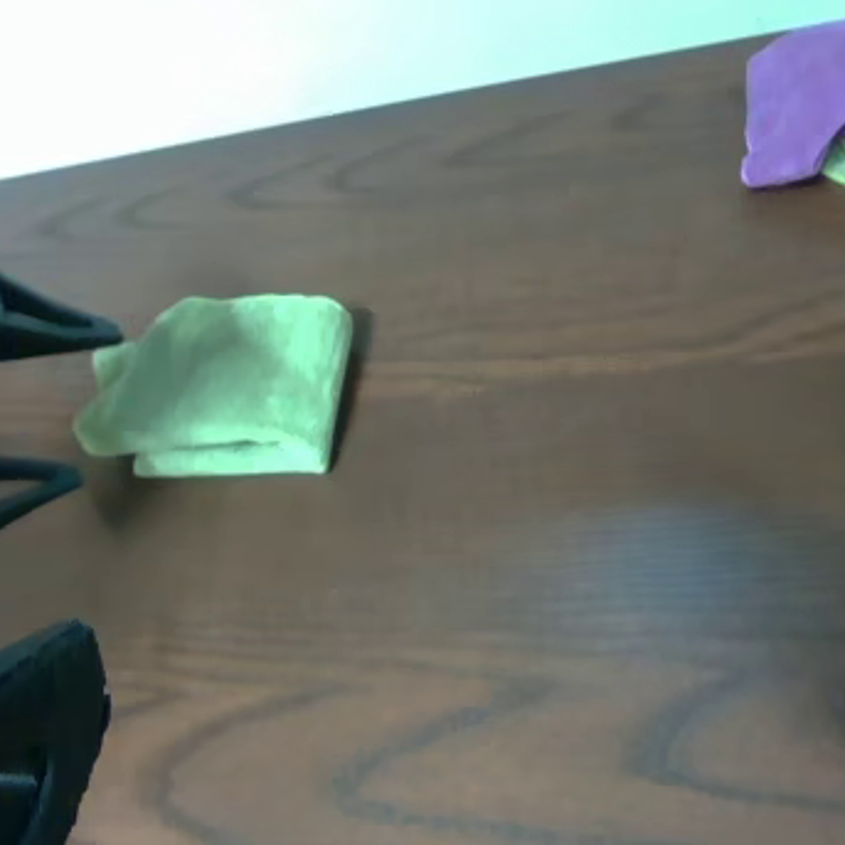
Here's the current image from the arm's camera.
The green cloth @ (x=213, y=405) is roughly 15.2 cm across.
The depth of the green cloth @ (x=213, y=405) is 47.4 cm.
